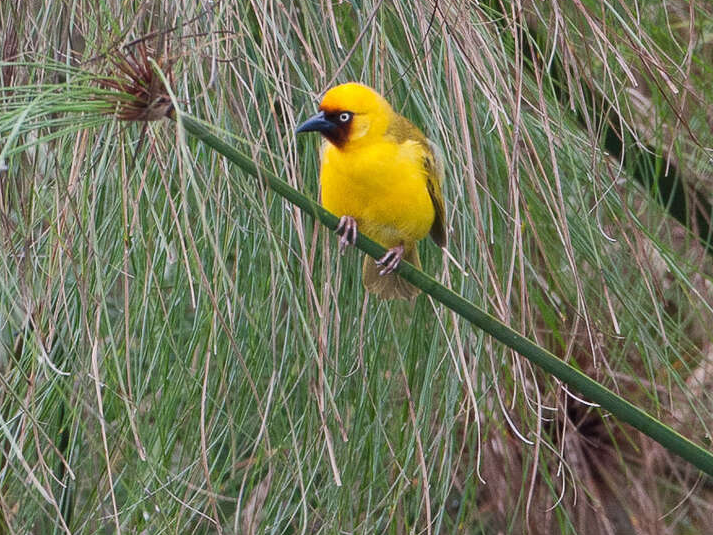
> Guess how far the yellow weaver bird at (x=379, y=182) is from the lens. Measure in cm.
90.3 centimeters
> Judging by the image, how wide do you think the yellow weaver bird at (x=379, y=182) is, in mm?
63 millimeters
